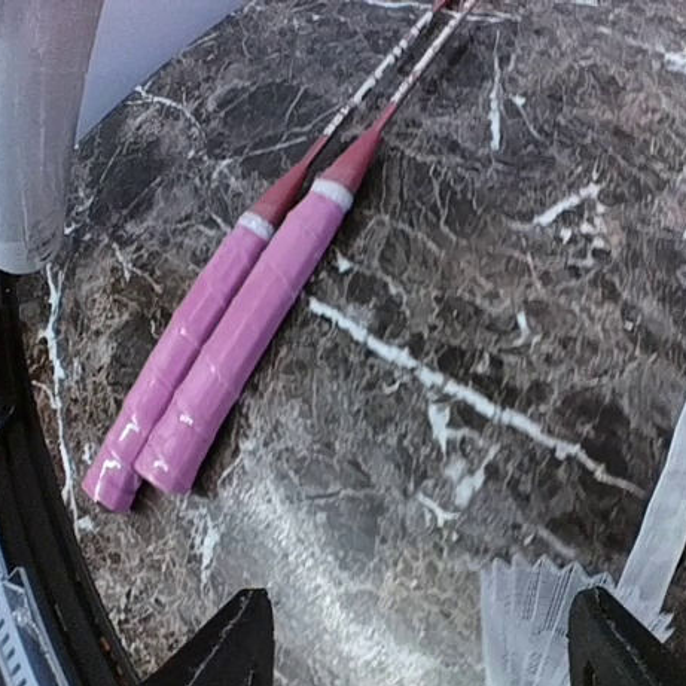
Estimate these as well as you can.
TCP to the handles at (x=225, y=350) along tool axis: 13.9 cm
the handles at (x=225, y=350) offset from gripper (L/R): 8.9 cm left
